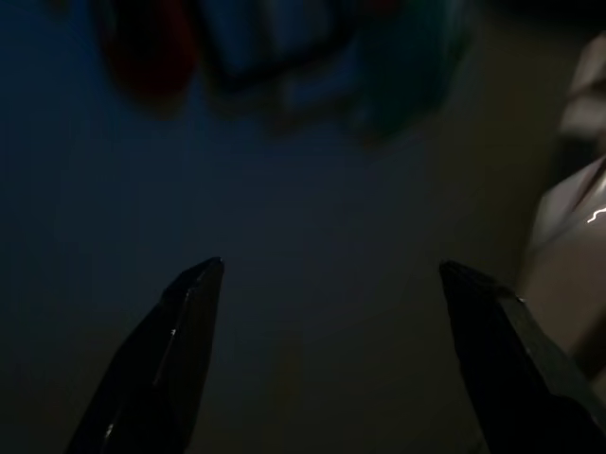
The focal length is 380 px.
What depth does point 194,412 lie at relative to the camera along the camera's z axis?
0.084 meters

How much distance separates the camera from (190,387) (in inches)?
3.19

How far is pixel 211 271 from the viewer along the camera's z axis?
0.101 m

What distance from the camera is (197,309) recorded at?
0.289 ft

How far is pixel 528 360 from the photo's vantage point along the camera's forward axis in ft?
0.221
